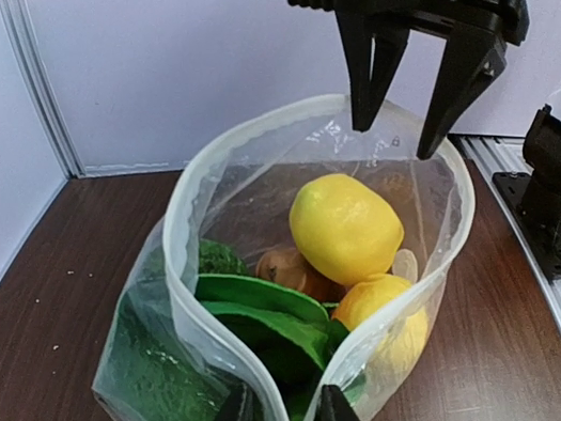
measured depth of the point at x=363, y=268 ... 20 cm
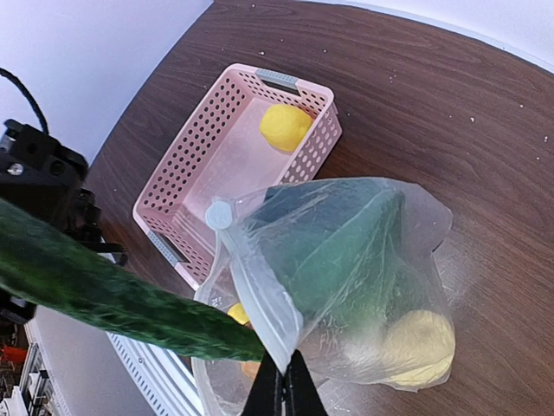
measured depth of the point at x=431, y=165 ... 34 cm
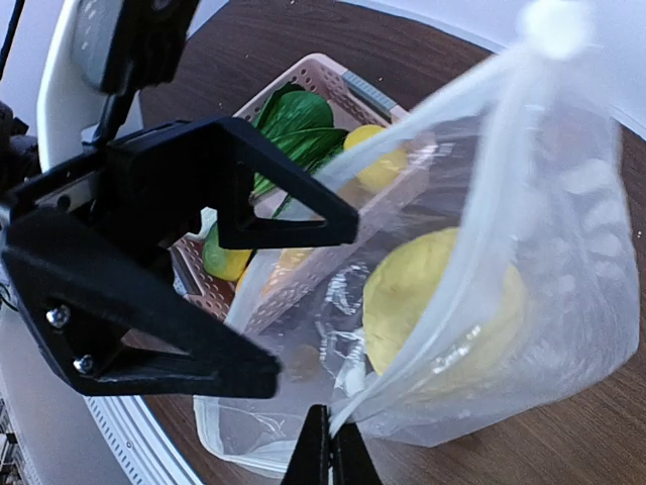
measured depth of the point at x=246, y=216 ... 16 cm
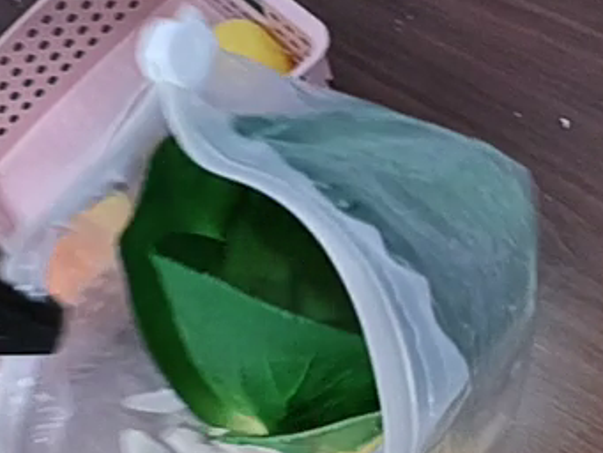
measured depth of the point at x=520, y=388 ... 32 cm
